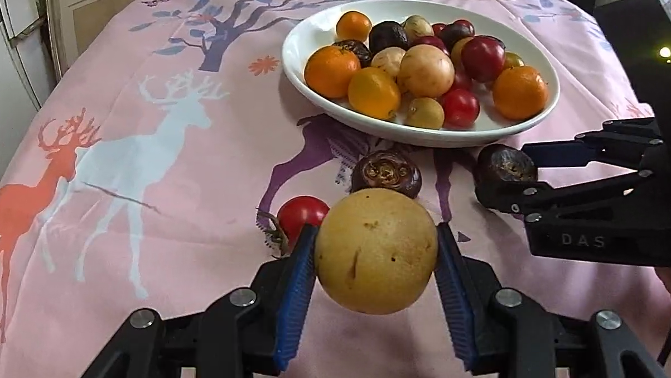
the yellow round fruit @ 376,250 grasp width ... 3.9 cm
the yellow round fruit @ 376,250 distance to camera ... 9.8 cm
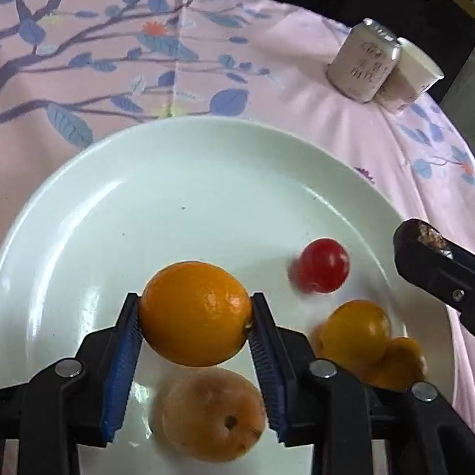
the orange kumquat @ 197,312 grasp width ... 3.5 cm
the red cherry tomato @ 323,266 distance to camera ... 17.5 cm
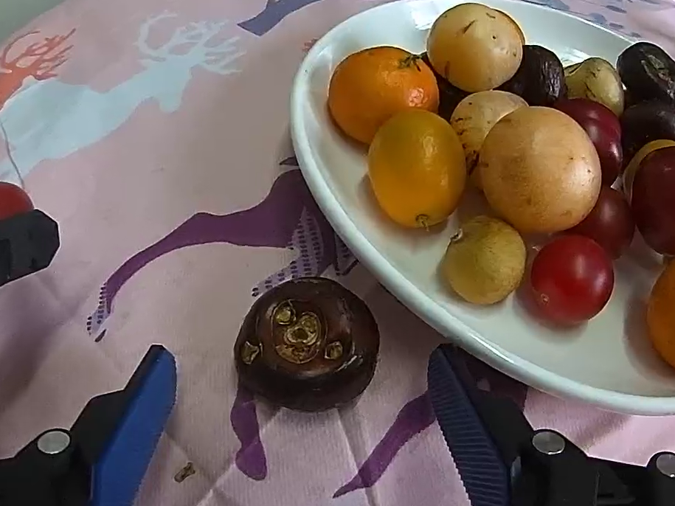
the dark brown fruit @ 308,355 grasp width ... 4.1 cm
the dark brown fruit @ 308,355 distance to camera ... 12.3 cm
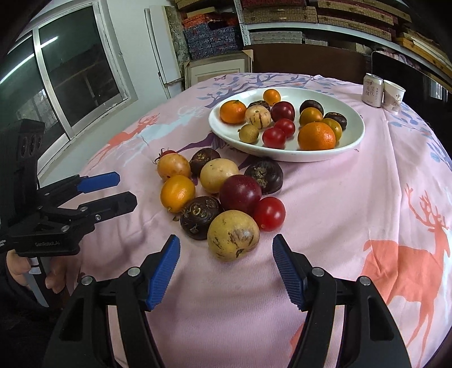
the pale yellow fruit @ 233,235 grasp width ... 4.0 cm
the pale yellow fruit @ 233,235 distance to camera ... 12.0 cm
